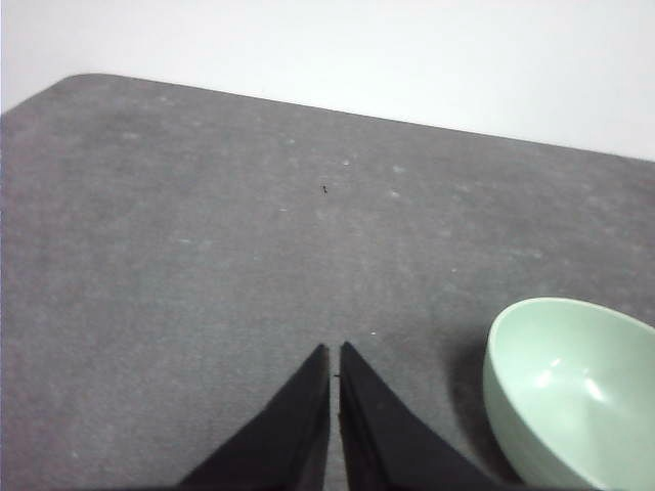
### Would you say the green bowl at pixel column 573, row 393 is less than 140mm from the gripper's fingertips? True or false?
False

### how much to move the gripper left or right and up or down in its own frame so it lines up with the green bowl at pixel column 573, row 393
Right by 142mm / down by 111mm

